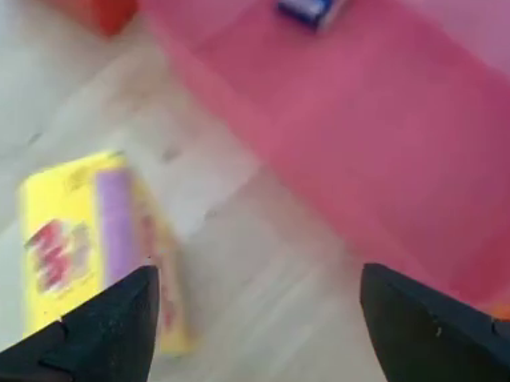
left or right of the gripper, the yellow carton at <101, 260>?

That's left.

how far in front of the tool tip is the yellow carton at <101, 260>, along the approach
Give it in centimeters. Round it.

Close to 3 cm.

